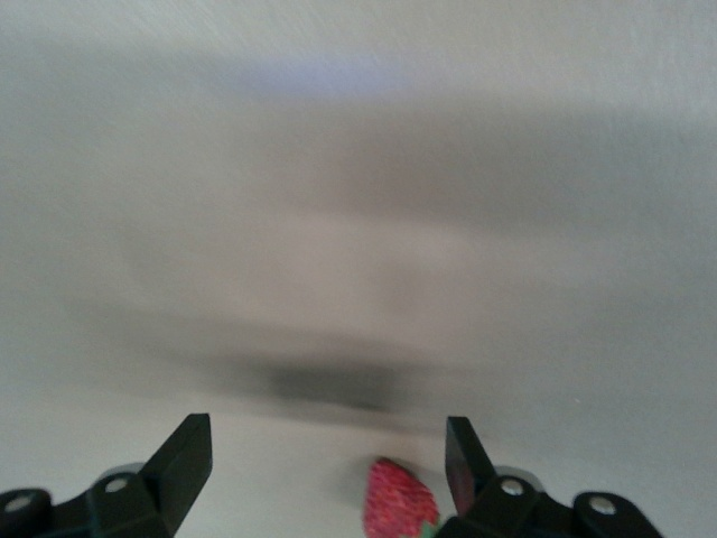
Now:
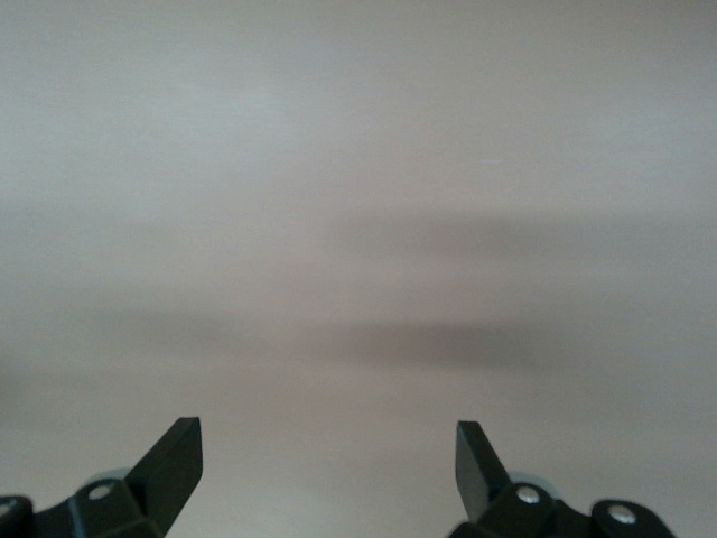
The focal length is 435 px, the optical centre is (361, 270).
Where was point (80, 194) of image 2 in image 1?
out of view
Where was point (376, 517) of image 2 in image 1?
hidden
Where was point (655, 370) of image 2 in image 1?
[570, 320]
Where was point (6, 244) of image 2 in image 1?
out of view
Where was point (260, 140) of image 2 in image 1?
out of view
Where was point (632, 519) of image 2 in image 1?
on the gripper
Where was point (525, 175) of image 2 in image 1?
out of view
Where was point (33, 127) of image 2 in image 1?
out of view
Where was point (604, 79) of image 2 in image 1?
out of view
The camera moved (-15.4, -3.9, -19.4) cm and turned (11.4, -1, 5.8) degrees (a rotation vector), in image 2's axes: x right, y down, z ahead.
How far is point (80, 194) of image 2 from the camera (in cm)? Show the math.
Same point in image 1: out of view, so can't triangulate
Depth by eye ≈ 33.0 cm
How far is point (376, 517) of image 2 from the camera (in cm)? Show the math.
Same point in image 1: hidden, so can't triangulate
Depth by eye ≈ 38.5 cm
